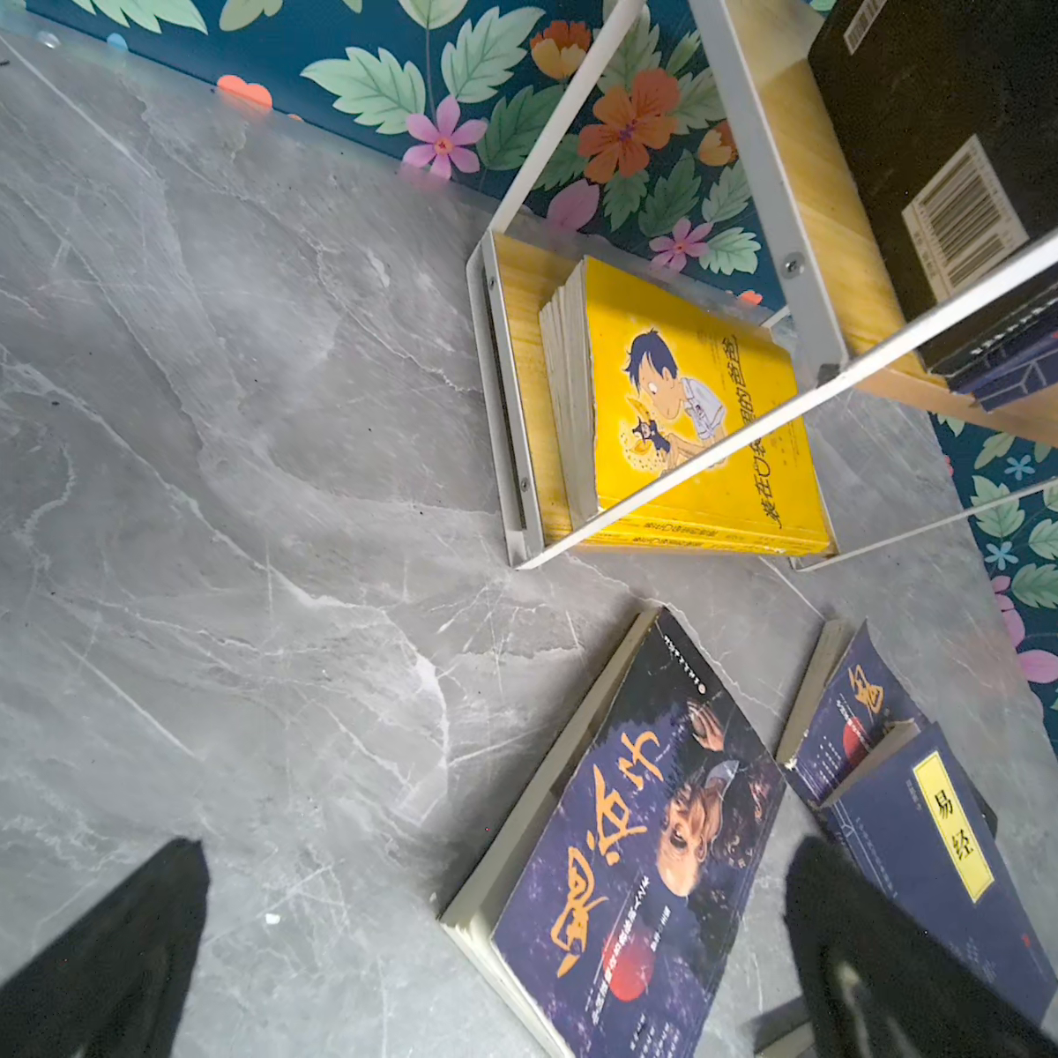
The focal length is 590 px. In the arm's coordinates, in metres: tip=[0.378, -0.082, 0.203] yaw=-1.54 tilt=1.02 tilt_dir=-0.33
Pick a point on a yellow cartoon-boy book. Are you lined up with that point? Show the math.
Yellow cartoon-boy book: pixel (687, 404)
Where the gripper would land if lowered vertically: (263, 866)
Gap right in the image ~ 0.200 m
Gap up in the image ~ 0.238 m
Image right, in the arm's axes = (cos(yaw), sin(yaw)) = (cos(-1.54), sin(-1.54)) = (0.031, -1.000)
Image up, in the arm's axes = (-sin(yaw), cos(yaw)) = (1.000, 0.031)
Move = gap right * image right + gap up * image up = 0.200 * (0.031, -1.000) + 0.238 * (1.000, 0.031) = (0.244, -0.193) m
Target = tip + move = (0.378, -0.082) + (0.244, -0.193) = (0.622, -0.275) m
Length of the move = sqrt(0.244**2 + (-0.193)**2) = 0.311 m
Lined up (within 0.02 m)? 0.311 >= 0.02, so no
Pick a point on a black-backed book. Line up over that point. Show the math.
Black-backed book: pixel (972, 137)
Where the gripper would land if lowered vertically: (263, 866)
Gap right in the image ~ 0.136 m
Gap up in the image ~ 0.191 m
Image right, in the arm's axes = (cos(yaw), sin(yaw)) = (cos(-1.54), sin(-1.54)) = (0.031, -1.000)
Image up, in the arm's axes = (-sin(yaw), cos(yaw)) = (1.000, 0.031)
Move = gap right * image right + gap up * image up = 0.136 * (0.031, -1.000) + 0.191 * (1.000, 0.031) = (0.195, -0.130) m
Target = tip + move = (0.378, -0.082) + (0.195, -0.130) = (0.573, -0.212) m
Length of the move = sqrt(0.195**2 + (-0.130)**2) = 0.234 m
Lined up already (within 0.02 m)? 0.234 >= 0.02, so no
